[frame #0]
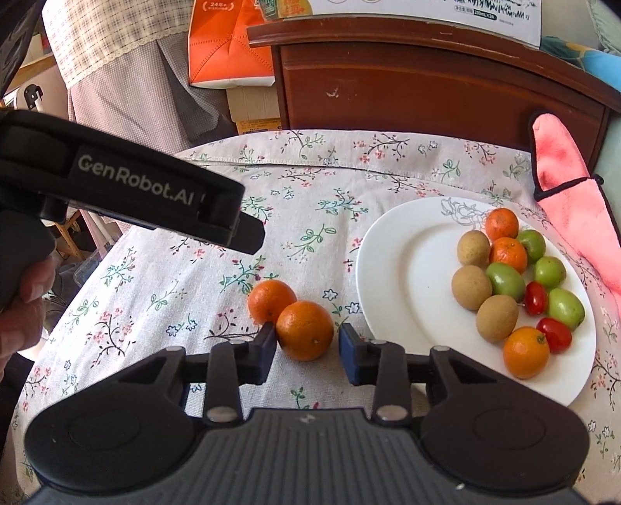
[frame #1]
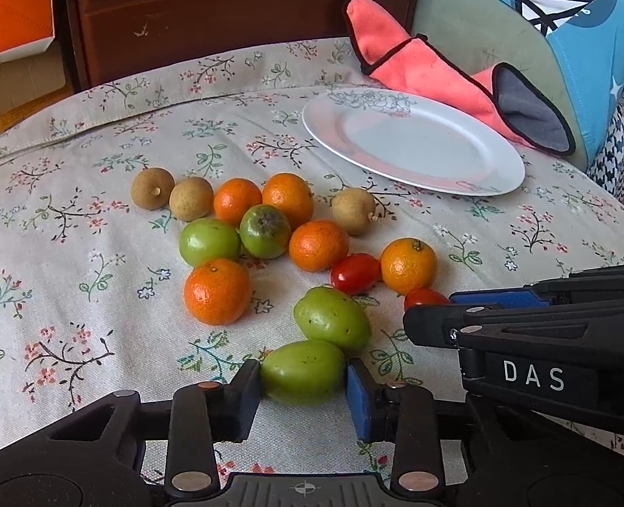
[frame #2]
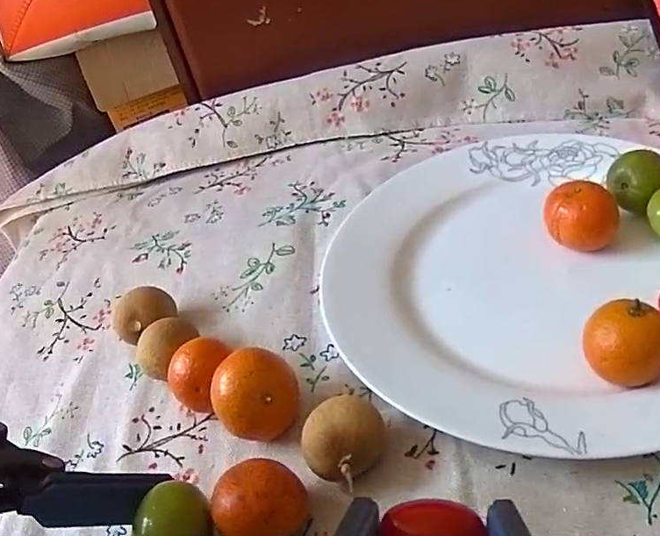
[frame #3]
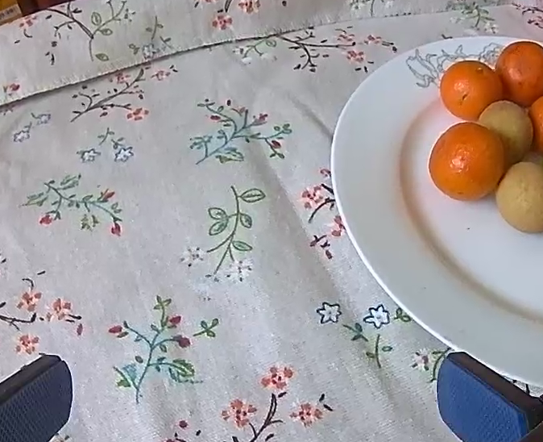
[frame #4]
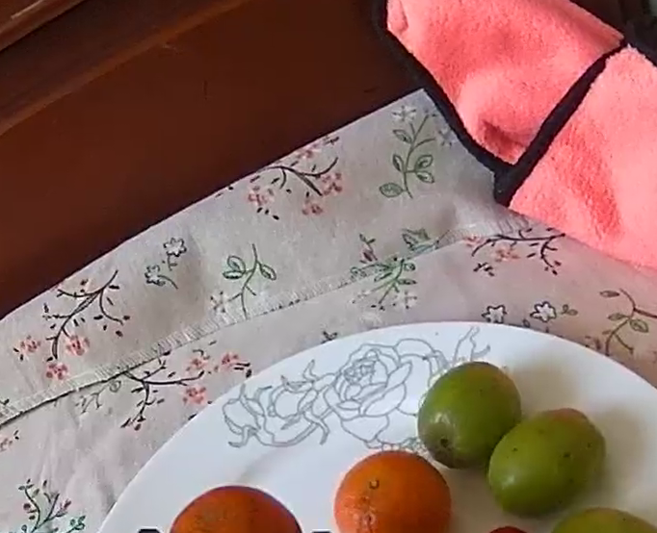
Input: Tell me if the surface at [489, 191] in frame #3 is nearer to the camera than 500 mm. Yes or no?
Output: yes
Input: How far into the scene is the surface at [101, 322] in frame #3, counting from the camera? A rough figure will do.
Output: roughly 234 mm
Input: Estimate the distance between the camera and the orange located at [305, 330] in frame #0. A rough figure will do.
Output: roughly 148 mm
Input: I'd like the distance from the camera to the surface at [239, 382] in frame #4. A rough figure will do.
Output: roughly 284 mm
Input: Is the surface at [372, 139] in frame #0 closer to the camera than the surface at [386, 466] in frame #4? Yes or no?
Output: no
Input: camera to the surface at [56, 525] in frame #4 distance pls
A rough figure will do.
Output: roughly 255 mm
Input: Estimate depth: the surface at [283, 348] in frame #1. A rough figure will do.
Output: roughly 151 mm
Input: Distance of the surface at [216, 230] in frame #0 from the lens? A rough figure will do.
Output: roughly 82 mm
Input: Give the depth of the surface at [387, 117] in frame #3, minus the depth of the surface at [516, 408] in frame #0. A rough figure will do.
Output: 225 mm
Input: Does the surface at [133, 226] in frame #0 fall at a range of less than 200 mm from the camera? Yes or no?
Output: no
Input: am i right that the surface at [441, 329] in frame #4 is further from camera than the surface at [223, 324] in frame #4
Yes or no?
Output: no
